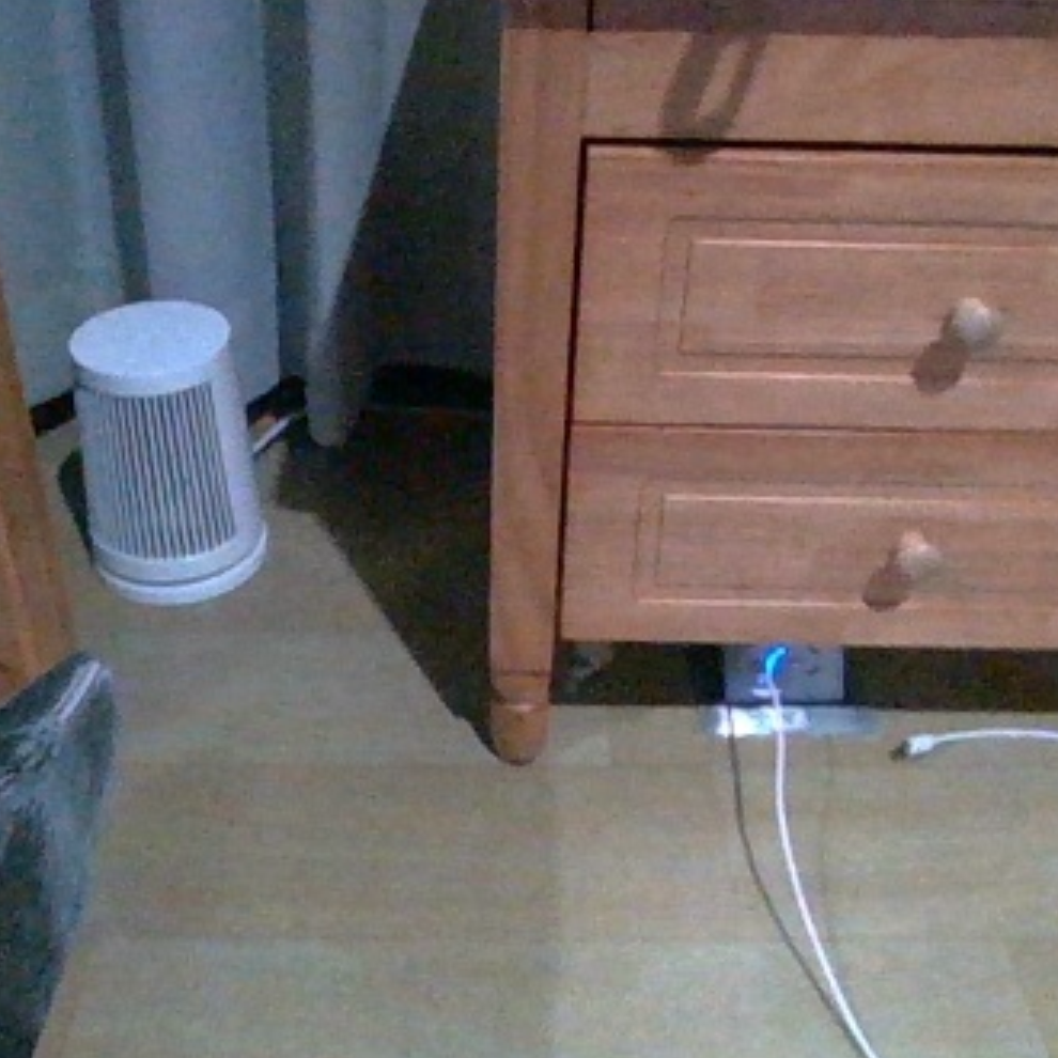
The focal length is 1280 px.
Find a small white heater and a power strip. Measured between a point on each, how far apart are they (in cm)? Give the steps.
Small white heater: at (161, 453), depth ≈ 92.6 cm
Power strip: at (777, 703), depth ≈ 82.1 cm
Offset in the image plane ≈ 45.2 cm
Depth offset = 92.6 − 82.1 = 10.5 cm
Distance = √(offset in the image plane² + depth offset²) = √(45.2² + 10.5²) = 46.4 cm
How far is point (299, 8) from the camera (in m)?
0.89
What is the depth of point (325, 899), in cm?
72.7
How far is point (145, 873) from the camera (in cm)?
73.8
